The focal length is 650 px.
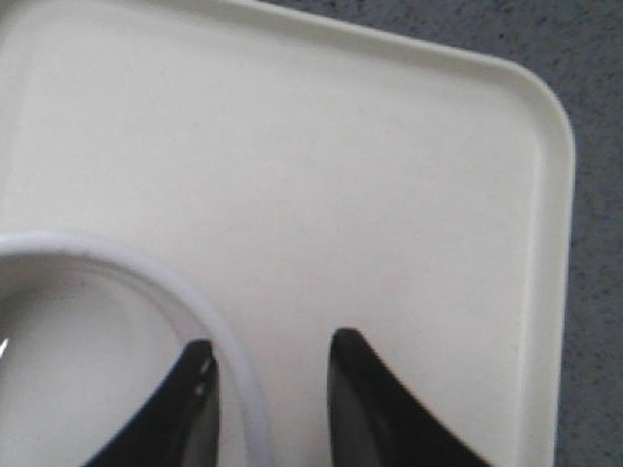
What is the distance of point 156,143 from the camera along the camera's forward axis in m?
0.221

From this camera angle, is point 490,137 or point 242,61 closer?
point 242,61

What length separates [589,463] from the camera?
0.264 metres

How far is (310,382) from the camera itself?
9.08 inches

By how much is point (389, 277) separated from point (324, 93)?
72mm

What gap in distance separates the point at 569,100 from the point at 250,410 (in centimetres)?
19.8

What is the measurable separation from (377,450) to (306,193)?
16.1cm

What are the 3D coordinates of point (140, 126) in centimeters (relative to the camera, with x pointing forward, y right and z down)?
(22.0, -5.9, -3.7)

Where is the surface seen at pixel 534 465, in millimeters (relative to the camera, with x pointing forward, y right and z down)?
(248, 80, 84)

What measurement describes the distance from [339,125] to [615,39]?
5.23 inches

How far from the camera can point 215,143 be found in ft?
0.745

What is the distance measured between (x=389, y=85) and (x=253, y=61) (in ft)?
0.175

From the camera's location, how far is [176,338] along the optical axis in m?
0.202

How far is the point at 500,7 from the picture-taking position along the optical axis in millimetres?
269

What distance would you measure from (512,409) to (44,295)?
0.172 metres

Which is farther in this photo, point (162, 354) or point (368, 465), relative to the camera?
point (162, 354)

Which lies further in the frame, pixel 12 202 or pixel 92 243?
pixel 12 202

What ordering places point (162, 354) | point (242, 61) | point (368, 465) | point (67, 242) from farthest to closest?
point (242, 61) → point (162, 354) → point (67, 242) → point (368, 465)

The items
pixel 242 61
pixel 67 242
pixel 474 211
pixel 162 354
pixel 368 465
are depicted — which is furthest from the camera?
pixel 474 211

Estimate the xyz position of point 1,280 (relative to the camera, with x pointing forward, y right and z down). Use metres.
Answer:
(0.169, -0.081, 0.012)

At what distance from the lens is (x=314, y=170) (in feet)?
0.779

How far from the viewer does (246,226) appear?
228 millimetres

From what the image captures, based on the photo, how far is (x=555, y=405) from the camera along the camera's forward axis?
9.70 inches
